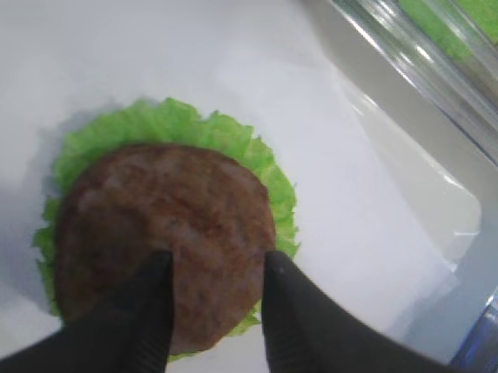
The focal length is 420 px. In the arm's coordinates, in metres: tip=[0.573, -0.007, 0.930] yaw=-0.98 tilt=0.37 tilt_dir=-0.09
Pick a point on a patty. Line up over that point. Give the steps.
Patty: at (162, 230)
Going straight down, the gripper lands at: (191, 248)
Offset right in the image ≈ -0.012 m
Offset up in the image ≈ 0.008 m
Image right, in the arm's axes = (cos(yaw), sin(yaw)) = (cos(-0.98), sin(-0.98)) = (0.557, -0.830)
Image up, in the arm's axes = (-sin(yaw), cos(yaw)) = (0.830, 0.557)
Move = offset right * image right + offset up * image up = -0.012 * (0.557, -0.830) + 0.008 * (0.830, 0.557) = (0.000, 0.014) m
New position = tip + move = (0.573, -0.007) + (0.000, 0.014) = (0.573, 0.007) m
Length of the move = sqrt(0.000^2 + 0.014^2) = 0.014 m
Lined up before the move (within 0.02 m)? 0.014 < 0.02, so yes
